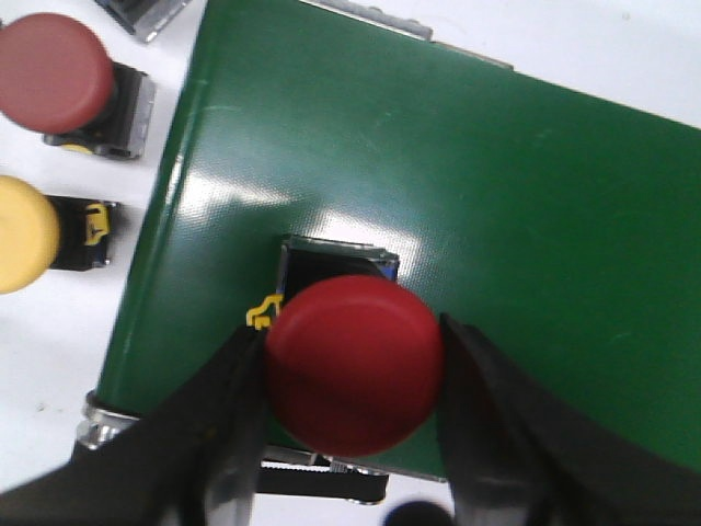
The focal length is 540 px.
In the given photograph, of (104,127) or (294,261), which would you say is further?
(104,127)

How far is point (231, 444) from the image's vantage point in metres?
0.08

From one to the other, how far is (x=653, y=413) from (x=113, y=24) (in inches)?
10.85

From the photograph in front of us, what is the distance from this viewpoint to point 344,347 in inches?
4.31

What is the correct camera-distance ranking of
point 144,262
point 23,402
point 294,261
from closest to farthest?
point 294,261 < point 144,262 < point 23,402

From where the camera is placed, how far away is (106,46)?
9.51 inches

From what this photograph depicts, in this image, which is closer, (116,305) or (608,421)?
(608,421)

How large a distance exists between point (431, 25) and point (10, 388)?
257 mm

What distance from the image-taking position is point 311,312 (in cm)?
10.9

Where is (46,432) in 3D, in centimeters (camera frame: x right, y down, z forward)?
(-13.8, 8.6, 24.6)

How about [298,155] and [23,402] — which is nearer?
[298,155]

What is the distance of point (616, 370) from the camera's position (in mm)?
205

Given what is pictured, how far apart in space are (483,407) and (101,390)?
5.66 inches

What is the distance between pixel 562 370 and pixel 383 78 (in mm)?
126

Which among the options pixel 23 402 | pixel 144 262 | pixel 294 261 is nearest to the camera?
pixel 294 261

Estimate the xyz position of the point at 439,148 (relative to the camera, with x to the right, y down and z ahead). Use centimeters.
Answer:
(3.2, -3.3, 19.5)

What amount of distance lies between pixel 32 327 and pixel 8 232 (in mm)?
90

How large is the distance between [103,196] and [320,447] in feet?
0.59

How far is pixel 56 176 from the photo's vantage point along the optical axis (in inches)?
9.51

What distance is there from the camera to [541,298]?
0.20 m

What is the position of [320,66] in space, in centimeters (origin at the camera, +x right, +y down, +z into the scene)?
(-1.1, -6.1, 18.8)

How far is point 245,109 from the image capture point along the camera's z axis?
18.5 cm

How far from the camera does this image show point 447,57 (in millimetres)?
194
